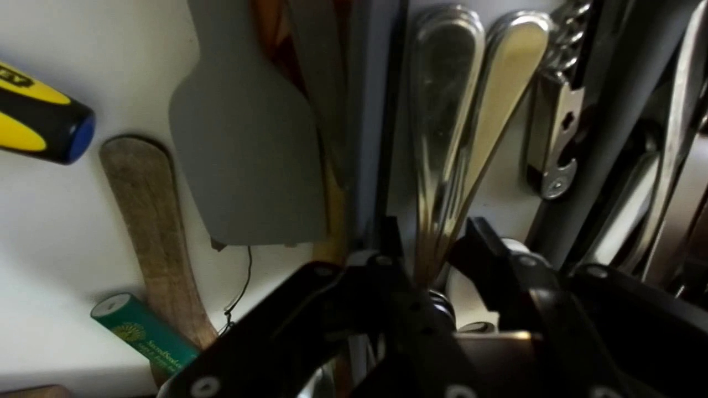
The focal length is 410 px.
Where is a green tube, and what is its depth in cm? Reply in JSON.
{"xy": [119, 313], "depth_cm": 20.8}
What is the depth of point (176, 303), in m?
0.226
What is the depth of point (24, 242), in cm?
19.4
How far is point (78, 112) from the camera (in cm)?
14.2
